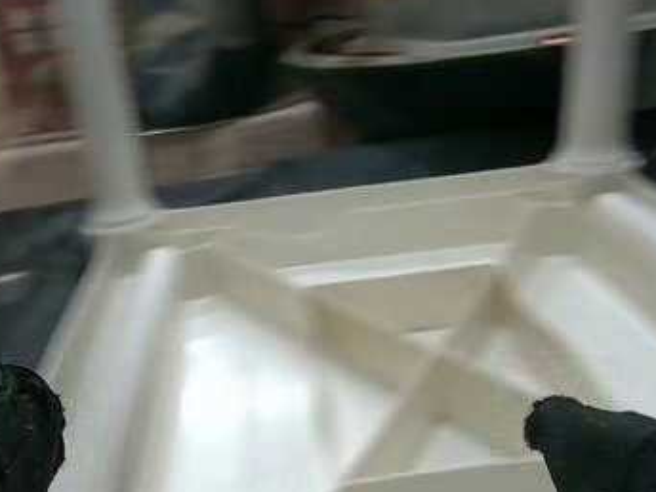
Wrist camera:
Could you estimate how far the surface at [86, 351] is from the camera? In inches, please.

Roughly 14.2 in.

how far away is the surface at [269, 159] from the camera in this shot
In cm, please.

Depth: 105.3 cm.

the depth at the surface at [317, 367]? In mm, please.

About 362 mm.

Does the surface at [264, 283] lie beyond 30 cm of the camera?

Yes

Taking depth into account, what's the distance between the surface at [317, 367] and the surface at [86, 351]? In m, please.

Just about 0.110 m.

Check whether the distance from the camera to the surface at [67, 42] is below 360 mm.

No

